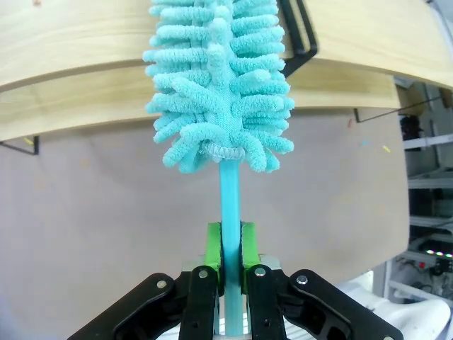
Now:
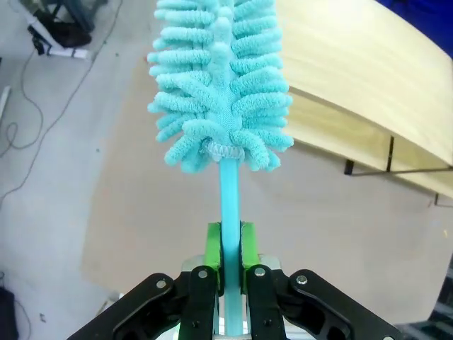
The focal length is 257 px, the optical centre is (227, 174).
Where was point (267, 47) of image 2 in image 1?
moved
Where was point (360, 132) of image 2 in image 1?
hidden
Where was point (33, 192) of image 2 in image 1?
out of view
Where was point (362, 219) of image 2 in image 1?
[260, 173]
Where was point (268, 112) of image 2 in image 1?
moved
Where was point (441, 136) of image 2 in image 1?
hidden
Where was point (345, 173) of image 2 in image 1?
hidden
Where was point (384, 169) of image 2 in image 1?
hidden
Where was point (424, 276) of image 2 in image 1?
[379, 205]
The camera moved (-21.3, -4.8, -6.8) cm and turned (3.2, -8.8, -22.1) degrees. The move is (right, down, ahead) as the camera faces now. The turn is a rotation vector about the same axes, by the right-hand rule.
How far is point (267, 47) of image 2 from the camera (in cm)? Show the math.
Same point in image 1: it moved, so can't triangulate
Depth ≈ 11.7 cm
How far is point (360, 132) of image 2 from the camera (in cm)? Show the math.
Same point in image 1: hidden, so can't triangulate
Depth ≈ 44.8 cm
